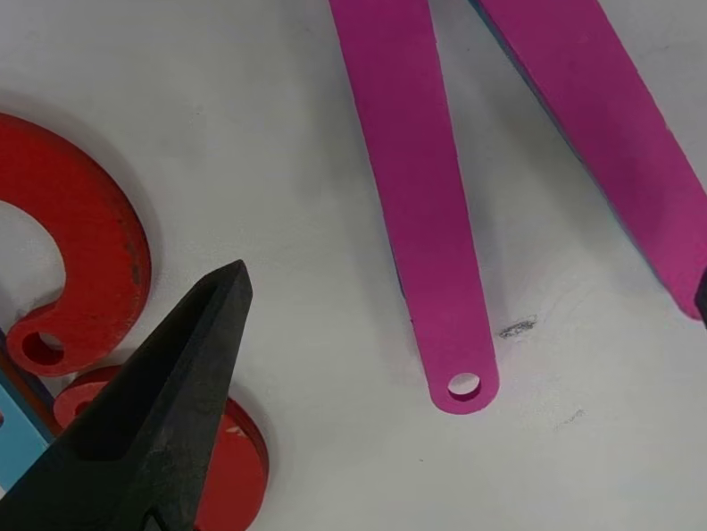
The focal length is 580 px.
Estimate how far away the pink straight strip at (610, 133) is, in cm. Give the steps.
Physical span ≈ 2.0 cm
Edges: (578, 155), (655, 104)
Span in the image = √((655 - 578)² + (155 - 104)²) = 92 px
Depth = focal length · physical span / span in the image = 580 · 2.0 / 92 = 12.6 cm
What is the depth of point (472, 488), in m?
0.194
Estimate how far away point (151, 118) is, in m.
0.133
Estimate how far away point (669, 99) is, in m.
0.142
